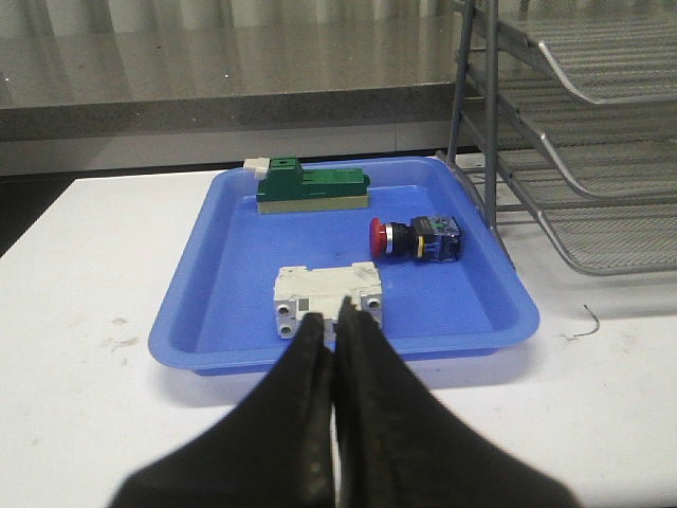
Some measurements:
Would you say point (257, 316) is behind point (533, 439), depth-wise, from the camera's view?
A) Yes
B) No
A
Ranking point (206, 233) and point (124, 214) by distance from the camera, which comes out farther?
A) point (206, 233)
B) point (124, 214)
B
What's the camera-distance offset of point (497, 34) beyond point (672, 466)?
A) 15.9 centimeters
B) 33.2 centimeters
A
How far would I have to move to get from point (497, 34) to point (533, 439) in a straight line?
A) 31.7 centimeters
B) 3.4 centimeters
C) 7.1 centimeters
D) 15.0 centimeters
A
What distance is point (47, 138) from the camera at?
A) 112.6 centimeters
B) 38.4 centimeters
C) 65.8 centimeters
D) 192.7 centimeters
C
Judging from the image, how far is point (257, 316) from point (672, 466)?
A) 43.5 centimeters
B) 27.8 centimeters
B
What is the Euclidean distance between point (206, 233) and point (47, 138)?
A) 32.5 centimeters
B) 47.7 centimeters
A
